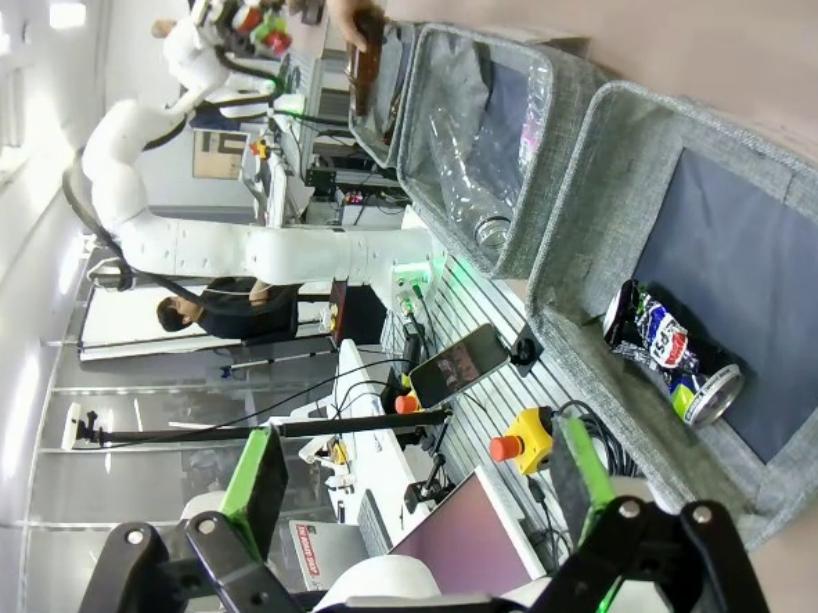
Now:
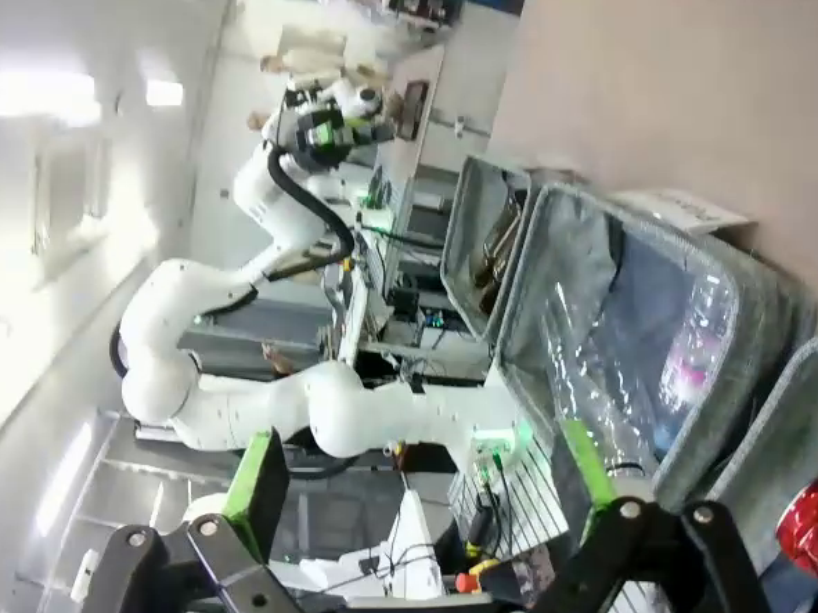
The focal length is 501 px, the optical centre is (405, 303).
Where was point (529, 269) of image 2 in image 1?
[417, 97]
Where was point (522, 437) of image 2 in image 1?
[437, 269]
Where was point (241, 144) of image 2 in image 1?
[147, 55]
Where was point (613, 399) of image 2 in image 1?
[492, 189]
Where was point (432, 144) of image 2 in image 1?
[335, 28]
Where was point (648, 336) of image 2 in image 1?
[514, 137]
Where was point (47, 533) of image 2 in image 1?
[15, 472]
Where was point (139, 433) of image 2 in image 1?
[83, 356]
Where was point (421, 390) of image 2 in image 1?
[341, 233]
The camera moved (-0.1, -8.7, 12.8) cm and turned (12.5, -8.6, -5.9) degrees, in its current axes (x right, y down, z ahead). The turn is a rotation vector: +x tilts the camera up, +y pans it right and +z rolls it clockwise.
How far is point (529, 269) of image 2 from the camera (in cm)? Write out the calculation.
In image 1: (417, 97)
Lens distortion: too large to triangulate
Depth ≈ 54.7 cm
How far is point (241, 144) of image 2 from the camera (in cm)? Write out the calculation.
In image 1: (147, 55)
Lens distortion: too large to triangulate
Depth ≈ 464.1 cm
